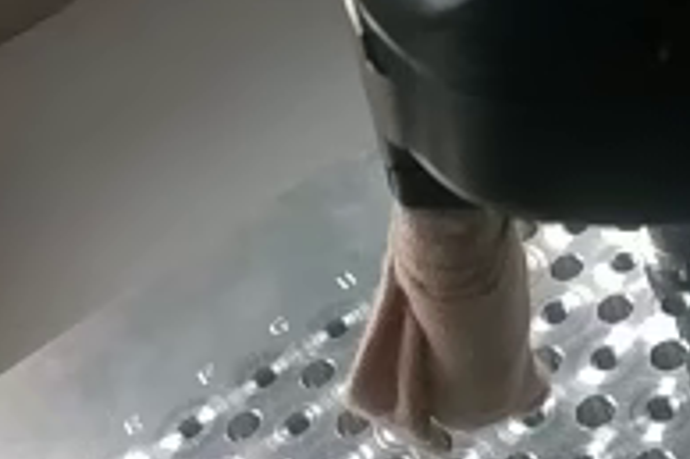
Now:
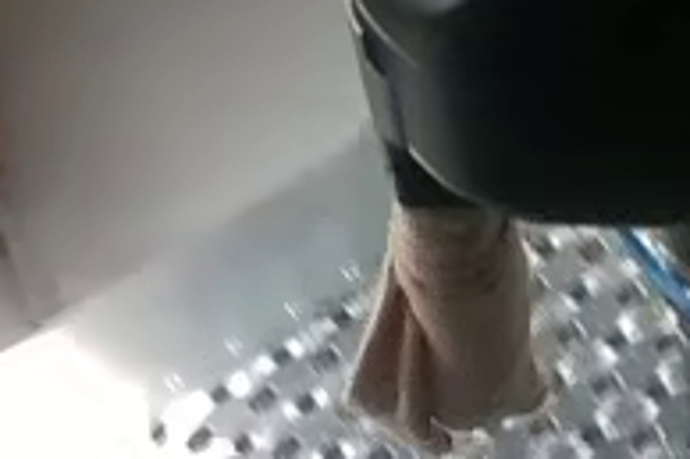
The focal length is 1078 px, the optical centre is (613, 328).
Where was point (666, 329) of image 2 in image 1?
[664, 340]
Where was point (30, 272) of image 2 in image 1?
out of view
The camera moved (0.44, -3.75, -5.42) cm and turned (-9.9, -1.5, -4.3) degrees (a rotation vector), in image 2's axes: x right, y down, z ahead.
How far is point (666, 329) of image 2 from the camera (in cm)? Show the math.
Match in image 1: (664, 340)
Lens distortion: small
Without the rotation = (664, 340) rotated by (9.9, 1.5, 4.3) degrees = (699, 157)
Disparity in y = 157 - 329 = -172 px
Pixels from centre = 157 - 328 = -171 px
Depth = (focal length * move down - pixels from centre * move ahead) / disparity = (1078 * (-3.75) - (-171) * (-5.42)) / (-172) = (-4042.5 - 926.82) / (-172) = -4969.32 / (-172) = 28.9 cm
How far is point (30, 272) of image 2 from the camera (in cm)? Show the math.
Match in image 1: out of view, so can't triangulate
Depth by eye ≈ 137.5 cm
